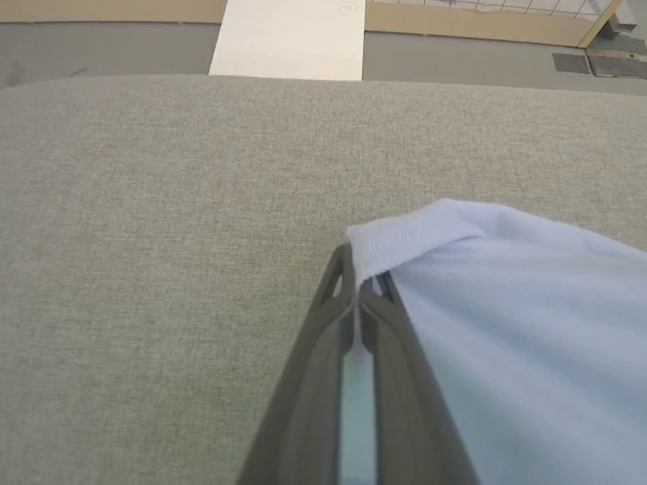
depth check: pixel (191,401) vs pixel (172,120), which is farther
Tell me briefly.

My answer is pixel (172,120).

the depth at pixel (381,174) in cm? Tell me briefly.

Roughly 16.5 cm.

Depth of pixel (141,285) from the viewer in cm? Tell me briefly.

Estimated at 15.4 cm.

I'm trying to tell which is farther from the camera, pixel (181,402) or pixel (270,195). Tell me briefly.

Pixel (270,195) is more distant.

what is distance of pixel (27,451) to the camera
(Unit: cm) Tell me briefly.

Roughly 13.8 cm from the viewpoint.

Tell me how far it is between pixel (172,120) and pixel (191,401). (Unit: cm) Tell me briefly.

It's about 14.8 cm.

